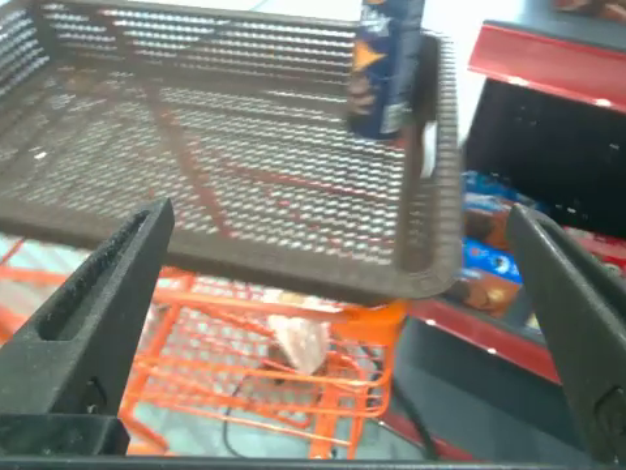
The picture puts the point at <605, 56> at a depth of 329 mm.
In the depth comparison of the point at <29, 172> and the point at <424, 273>, the closer one is the point at <424, 273>.
Going straight from the point at <55, 58> to the point at <5, 389> covers 613 mm.
